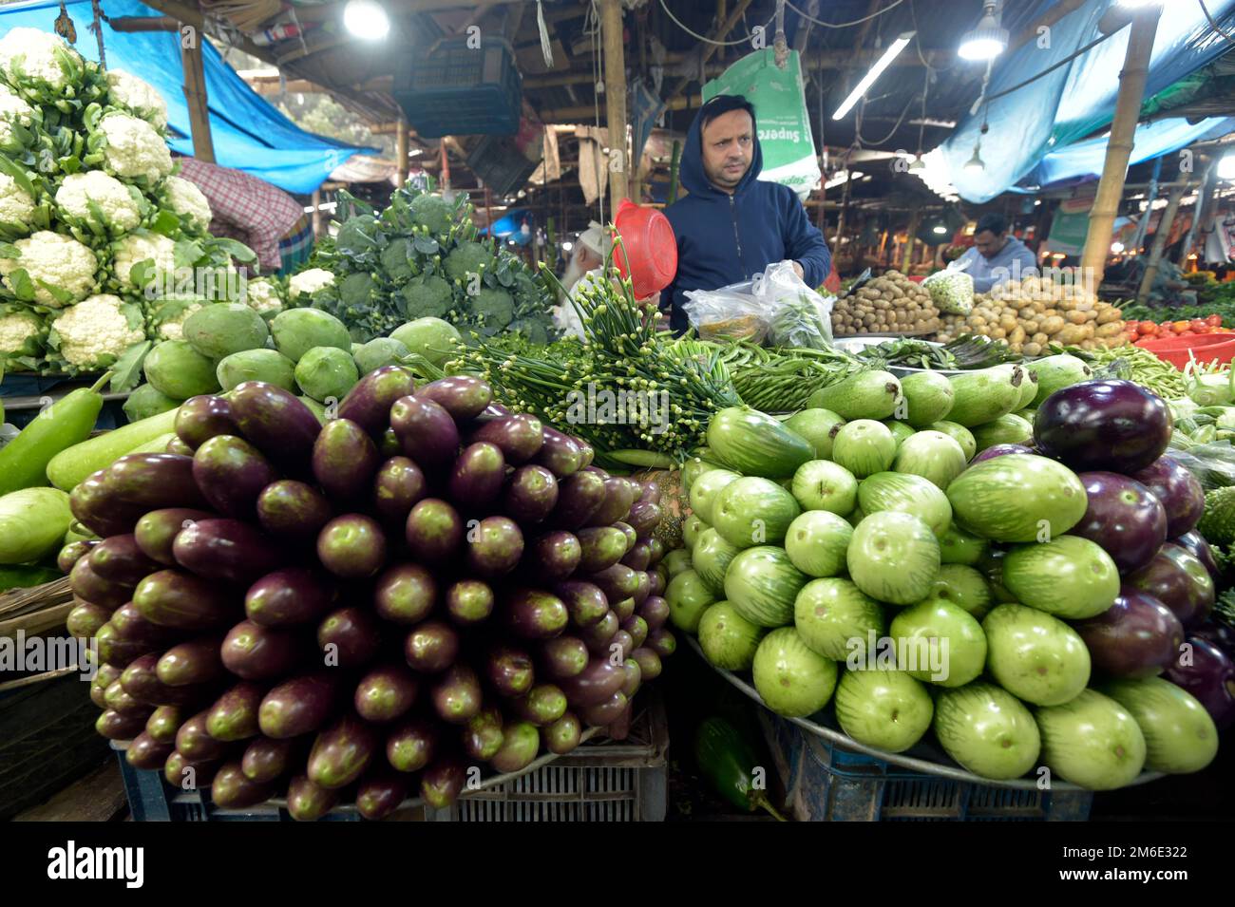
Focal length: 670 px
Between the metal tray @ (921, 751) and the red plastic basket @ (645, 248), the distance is 129cm.
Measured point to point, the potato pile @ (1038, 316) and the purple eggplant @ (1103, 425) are 218cm apart.
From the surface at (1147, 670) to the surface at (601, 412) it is 80cm.
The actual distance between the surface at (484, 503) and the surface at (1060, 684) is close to 64cm.
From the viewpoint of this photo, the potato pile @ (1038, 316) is 267cm away.
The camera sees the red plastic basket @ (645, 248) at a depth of 169cm.
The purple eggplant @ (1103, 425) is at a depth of 84cm.
